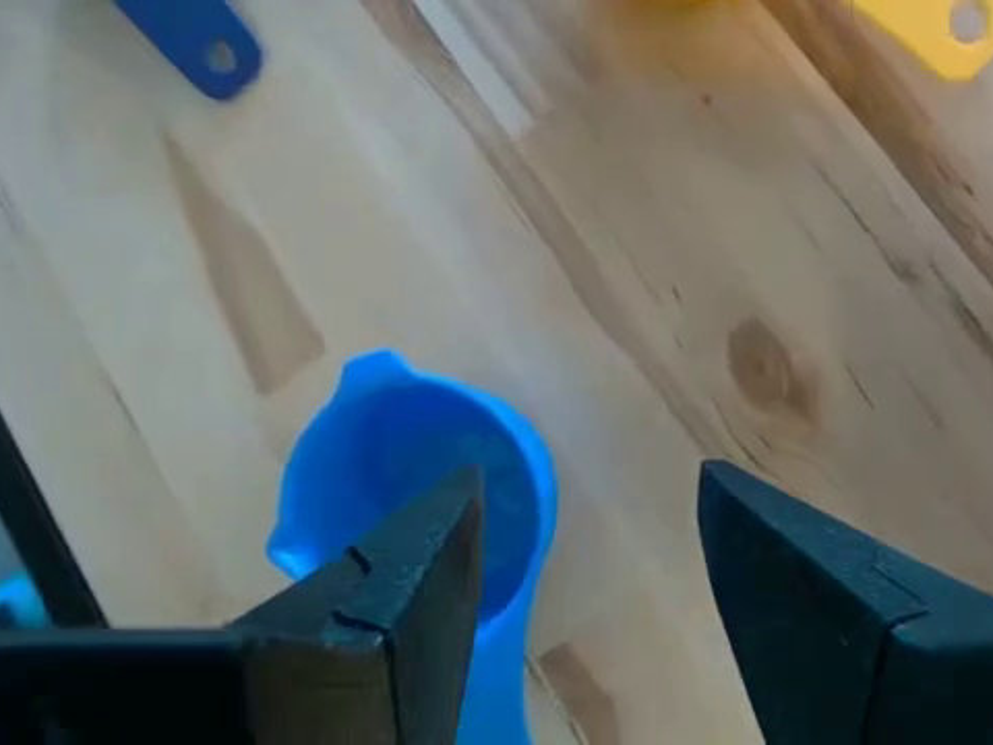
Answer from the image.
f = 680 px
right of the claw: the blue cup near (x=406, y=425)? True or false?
False.
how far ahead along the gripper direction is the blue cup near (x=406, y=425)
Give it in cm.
8
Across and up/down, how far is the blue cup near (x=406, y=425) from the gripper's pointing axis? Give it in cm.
left by 5, down by 3
